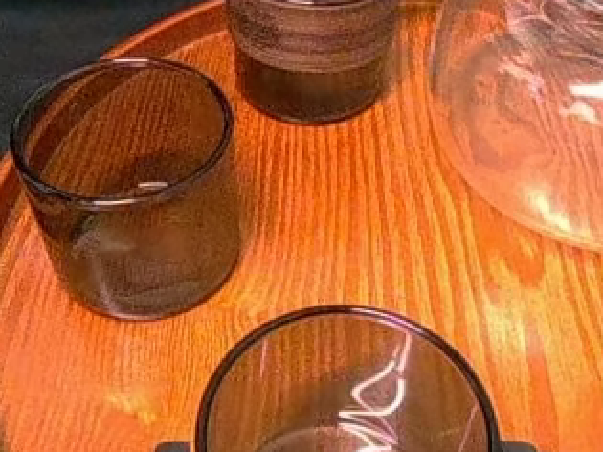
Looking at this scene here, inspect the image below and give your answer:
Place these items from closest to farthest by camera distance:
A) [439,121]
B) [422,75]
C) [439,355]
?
1. [439,355]
2. [439,121]
3. [422,75]

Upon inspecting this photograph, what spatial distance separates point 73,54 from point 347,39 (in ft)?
0.474

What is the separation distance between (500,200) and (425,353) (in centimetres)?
10.2

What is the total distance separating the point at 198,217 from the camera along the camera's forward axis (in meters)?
0.229

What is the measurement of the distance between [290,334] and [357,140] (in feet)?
0.472

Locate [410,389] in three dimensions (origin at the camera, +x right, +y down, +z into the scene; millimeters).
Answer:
(28, 42, 191)

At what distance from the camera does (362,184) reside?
0.966 ft

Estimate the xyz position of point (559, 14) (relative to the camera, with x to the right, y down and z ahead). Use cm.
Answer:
(8.3, -6.8, 24.0)

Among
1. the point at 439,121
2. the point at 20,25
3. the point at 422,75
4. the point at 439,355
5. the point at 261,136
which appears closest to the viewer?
the point at 439,355

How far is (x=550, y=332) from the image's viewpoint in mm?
248

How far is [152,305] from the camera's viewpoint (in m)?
0.244

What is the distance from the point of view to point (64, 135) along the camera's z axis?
24.9 cm

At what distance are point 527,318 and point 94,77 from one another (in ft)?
0.537

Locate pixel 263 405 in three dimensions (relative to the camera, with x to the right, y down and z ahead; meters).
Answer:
(-0.010, 0.046, 0.192)

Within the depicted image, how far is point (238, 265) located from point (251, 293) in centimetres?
1.4

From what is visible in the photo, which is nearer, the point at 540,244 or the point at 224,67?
the point at 540,244

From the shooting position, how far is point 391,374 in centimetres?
19.2

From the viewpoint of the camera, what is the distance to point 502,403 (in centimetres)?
23.0

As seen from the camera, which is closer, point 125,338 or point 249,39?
point 125,338

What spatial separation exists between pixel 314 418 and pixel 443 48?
144mm

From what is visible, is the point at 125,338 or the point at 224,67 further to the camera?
the point at 224,67

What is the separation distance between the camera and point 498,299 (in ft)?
0.844

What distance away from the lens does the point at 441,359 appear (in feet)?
0.597
